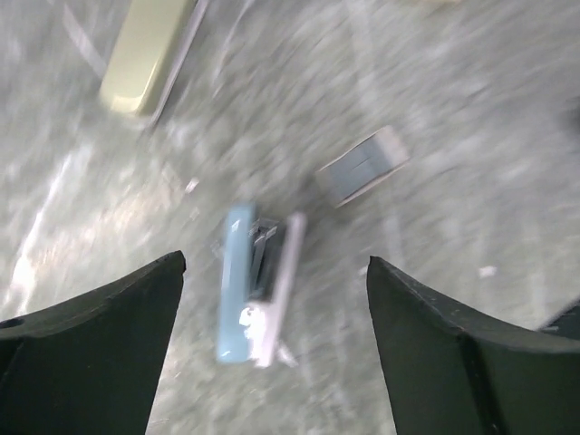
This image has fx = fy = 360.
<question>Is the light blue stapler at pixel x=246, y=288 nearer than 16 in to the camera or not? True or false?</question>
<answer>true</answer>
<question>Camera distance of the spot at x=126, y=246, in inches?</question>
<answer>9.4 in</answer>
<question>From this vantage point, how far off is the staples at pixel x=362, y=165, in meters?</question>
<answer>0.261 m</answer>
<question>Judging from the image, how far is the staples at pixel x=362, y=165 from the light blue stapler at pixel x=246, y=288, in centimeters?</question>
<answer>12.2 cm</answer>
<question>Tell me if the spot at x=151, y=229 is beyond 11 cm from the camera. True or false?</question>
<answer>true</answer>
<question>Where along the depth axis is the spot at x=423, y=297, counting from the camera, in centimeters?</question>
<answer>9.6 cm</answer>
